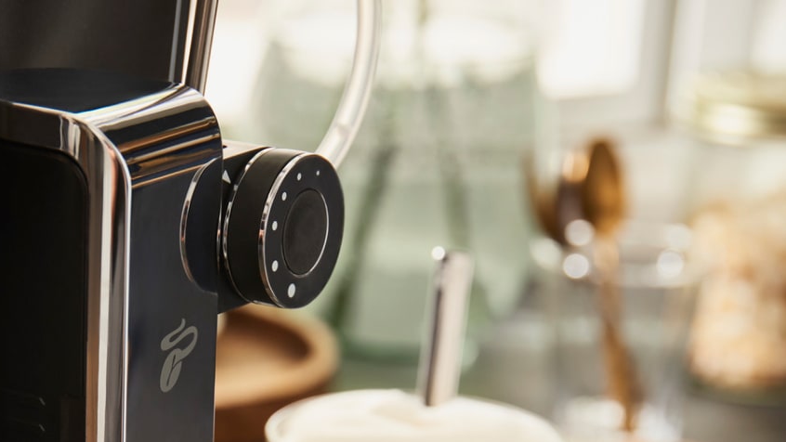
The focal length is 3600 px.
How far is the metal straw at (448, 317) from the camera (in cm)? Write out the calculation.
Opposite edges: (453, 250), (435, 406)
True size across the line of sight ≈ 4.6 cm
Apparent size = √((453 − 435)² + (406 − 250)²) = 157 px
Depth = focal length × true size ÷ apparent size = 3600 × 4.6 ÷ 157 = 105.5 cm
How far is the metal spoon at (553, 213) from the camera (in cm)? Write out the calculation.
Opposite edges: (572, 155), (627, 432)
True size across the line of sight ≈ 11.9 cm
Apparent size = √((627 − 572)² + (432 − 155)²) = 282 px
Depth = focal length × true size ÷ apparent size = 3600 × 11.9 ÷ 282 = 151.9 cm
